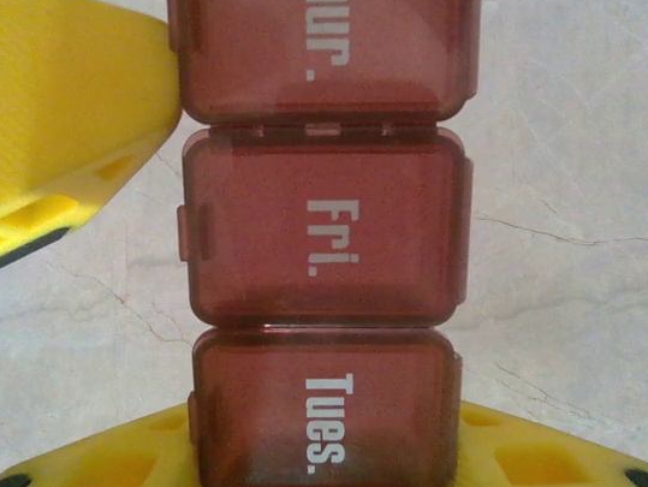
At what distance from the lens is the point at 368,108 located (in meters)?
0.06

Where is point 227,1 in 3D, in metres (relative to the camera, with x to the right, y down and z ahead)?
(-0.013, -0.032, 0.062)

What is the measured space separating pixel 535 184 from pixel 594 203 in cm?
1.9

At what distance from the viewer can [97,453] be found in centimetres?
6.9

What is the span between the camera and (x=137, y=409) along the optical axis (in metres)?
0.21

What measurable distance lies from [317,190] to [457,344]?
0.12 meters

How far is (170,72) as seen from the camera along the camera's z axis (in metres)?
0.07

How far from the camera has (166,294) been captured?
217 millimetres

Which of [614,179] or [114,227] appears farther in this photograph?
[114,227]

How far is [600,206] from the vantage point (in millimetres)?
157

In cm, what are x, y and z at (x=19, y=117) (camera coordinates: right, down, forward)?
(-3.9, -1.6, 5.9)

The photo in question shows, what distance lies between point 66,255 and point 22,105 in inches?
8.24

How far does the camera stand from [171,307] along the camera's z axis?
0.21 m

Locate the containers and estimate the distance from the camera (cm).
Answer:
(322,238), 6.5 cm

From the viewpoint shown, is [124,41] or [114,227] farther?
[114,227]

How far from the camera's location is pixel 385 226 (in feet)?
0.21

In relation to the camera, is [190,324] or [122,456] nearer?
[122,456]

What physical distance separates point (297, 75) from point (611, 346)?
0.461 feet
